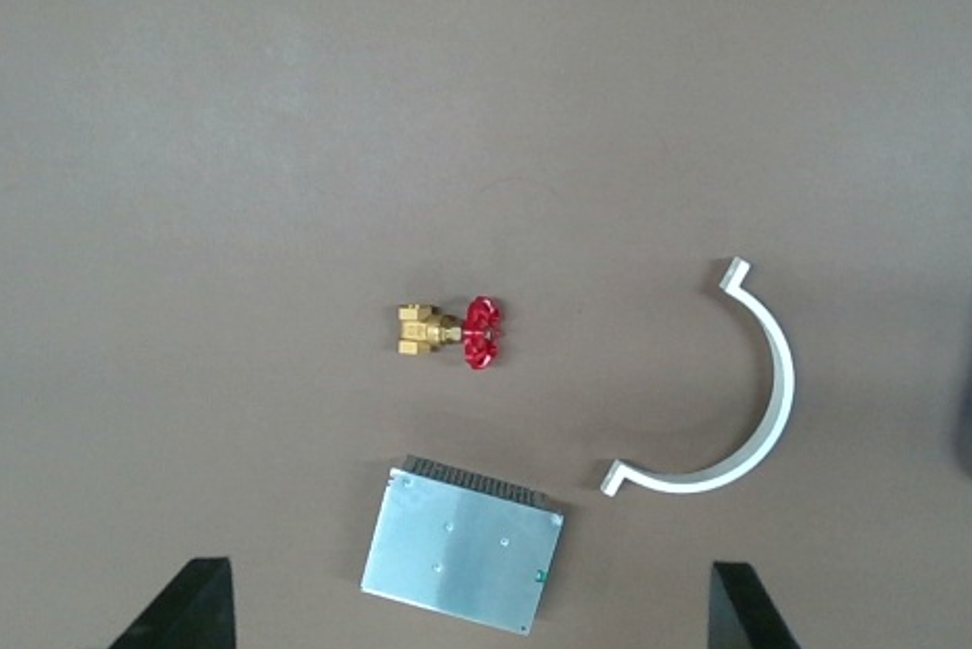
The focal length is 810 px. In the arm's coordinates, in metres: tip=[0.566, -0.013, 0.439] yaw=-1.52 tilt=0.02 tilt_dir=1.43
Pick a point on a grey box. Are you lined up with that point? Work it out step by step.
Grey box: pixel (466, 541)
Spot straight below the gripper: (519, 333)
Error right in the image ≈ -0.042 m
Error up in the image ≈ -0.148 m
Image right, in the arm's axes = (cos(yaw), sin(yaw)) = (cos(-1.52), sin(-1.52)) = (0.051, -0.999)
Image up, in the arm's axes = (-sin(yaw), cos(yaw)) = (0.999, 0.051)
Move = error right × image right + error up × image up = -0.042 × (0.051, -0.999) + (-0.148) × (0.999, 0.051) = (-0.150, 0.034) m
Goal = tip + move = (0.566, -0.013) + (-0.150, 0.034) = (0.416, 0.021) m
Distance to move = √((-0.150)² + 0.034²) = 0.154 m
Lined up (within 0.02 m)? 0.154 ≥ 0.02, so no
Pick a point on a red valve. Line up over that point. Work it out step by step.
Red valve: pixel (480, 328)
Spot straight below the gripper: (519, 333)
Error right in the image ≈ -0.026 m
Error up in the image ≈ 0.009 m
Image right, in the arm's axes = (cos(yaw), sin(yaw)) = (cos(-1.52), sin(-1.52)) = (0.051, -0.999)
Image up, in the arm's axes = (-sin(yaw), cos(yaw)) = (0.999, 0.051)
Move = error right × image right + error up × image up = -0.026 × (0.051, -0.999) + 0.009 × (0.999, 0.051) = (0.008, 0.026) m
Goal = tip + move = (0.566, -0.013) + (0.008, 0.026) = (0.574, 0.013) m
Distance to move = √(0.008² + 0.026²) = 0.027 m
Lined up to begin with (within 0.02 m)? 0.027 ≥ 0.02, so no
